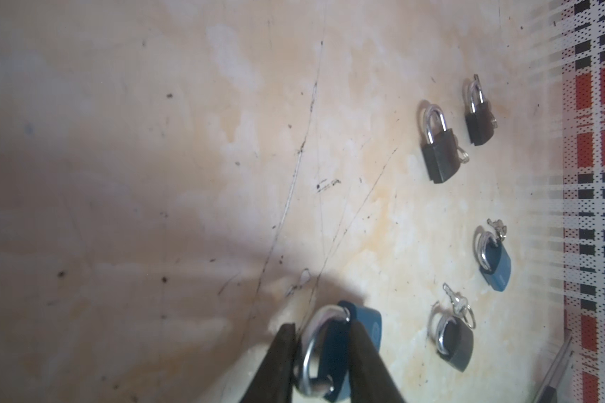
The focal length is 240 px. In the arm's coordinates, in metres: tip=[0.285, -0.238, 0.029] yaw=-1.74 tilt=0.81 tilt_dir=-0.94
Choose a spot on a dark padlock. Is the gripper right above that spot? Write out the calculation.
Dark padlock: pixel (442, 159)
Going straight down, the gripper lands at: (319, 339)
Error right in the picture ≈ 0.112 m
Error up in the picture ≈ 0.084 m
Picture right, in the arm's axes = (cos(yaw), sin(yaw)) = (cos(-1.74), sin(-1.74)) = (-0.168, -0.986)
Picture up, in the arm's axes = (-sin(yaw), cos(yaw)) = (0.986, -0.168)
Move = error right × picture right + error up × picture up = 0.112 × (-0.168, -0.986) + 0.084 × (0.986, -0.168) = (0.064, -0.125) m
Goal = tip + move = (0.285, -0.238) + (0.064, -0.125) = (0.349, -0.363) m
Length of the move = √(0.064² + (-0.125)²) = 0.140 m
Lined up (within 0.02 m)? 0.140 ≥ 0.02, so no
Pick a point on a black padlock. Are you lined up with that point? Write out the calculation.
Black padlock: pixel (482, 123)
Going straight down, the gripper lands at: (319, 339)
Error right in the picture ≈ 0.186 m
Error up in the picture ≈ 0.125 m
Picture right, in the arm's axes = (cos(yaw), sin(yaw)) = (cos(-1.74), sin(-1.74)) = (-0.168, -0.986)
Picture up, in the arm's axes = (-sin(yaw), cos(yaw)) = (0.986, -0.168)
Move = error right × picture right + error up × picture up = 0.186 × (-0.168, -0.986) + 0.125 × (0.986, -0.168) = (0.092, -0.204) m
Goal = tip + move = (0.285, -0.238) + (0.092, -0.204) = (0.377, -0.442) m
Length of the move = √(0.092² + (-0.204)²) = 0.224 m
Lined up (within 0.02 m)? 0.224 ≥ 0.02, so no
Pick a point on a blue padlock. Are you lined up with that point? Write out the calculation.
Blue padlock: pixel (491, 253)
Going straight down, the gripper lands at: (319, 339)
Error right in the picture ≈ 0.219 m
Error up in the picture ≈ 0.013 m
Picture right, in the arm's axes = (cos(yaw), sin(yaw)) = (cos(-1.74), sin(-1.74)) = (-0.168, -0.986)
Picture up, in the arm's axes = (-sin(yaw), cos(yaw)) = (0.986, -0.168)
Move = error right × picture right + error up × picture up = 0.219 × (-0.168, -0.986) + 0.013 × (0.986, -0.168) = (-0.024, -0.218) m
Goal = tip + move = (0.285, -0.238) + (-0.024, -0.218) = (0.261, -0.456) m
Length of the move = √((-0.024)² + (-0.218)²) = 0.219 m
Lined up (within 0.02 m)? 0.219 ≥ 0.02, so no
